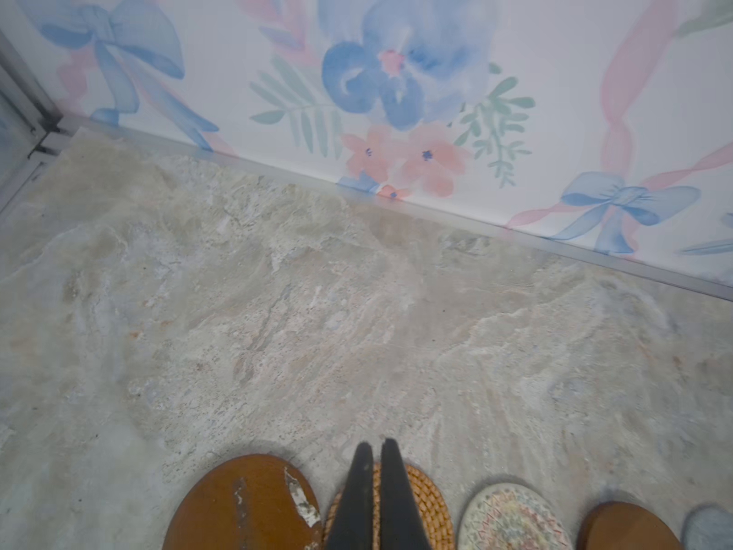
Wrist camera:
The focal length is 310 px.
Give me the range from the camera to the spot at pixel column 319, row 266. Measure in centimetres. A rough figure will do. Reply in plain English.
Roughly 33 centimeters from the viewpoint.

What's farther from the viewpoint: the spot at pixel column 604, row 74 or the spot at pixel column 208, row 157? Reply in plain English.
It would be the spot at pixel column 208, row 157.

Estimate how far from the lens the spot at pixel column 199, row 470 is. Measure in centimetres. A rough figure will do. Reply in plain English.
That's 24 centimeters.

Give the depth of the spot at pixel column 700, row 393 relative to the camera. Measure in centimetres. A rough figure will do. Reply in plain English.
It's roughly 35 centimeters from the lens.

Estimate how far the spot at pixel column 130, row 438 lies from the spot at pixel column 604, row 74 in the physical scene. Measure in centimetres. A rough figure will do. Reply in plain English.
Around 48 centimeters, point to point.

Camera-to-spot at pixel column 130, row 438 range? Measure in centimetres. A rough figure will do. Reply in plain English.
Roughly 24 centimeters.

Measure how far the spot at pixel column 700, row 393 and the spot at pixel column 319, row 266 are from each other. Measure in centimetres. A rough figure will do. Reply in plain English.
Looks like 46 centimeters.

how far the spot at pixel column 208, row 157 from the spot at pixel column 636, row 107
Measure in centimetres. A rough figure will do. Reply in plain English.
They're about 44 centimeters apart.

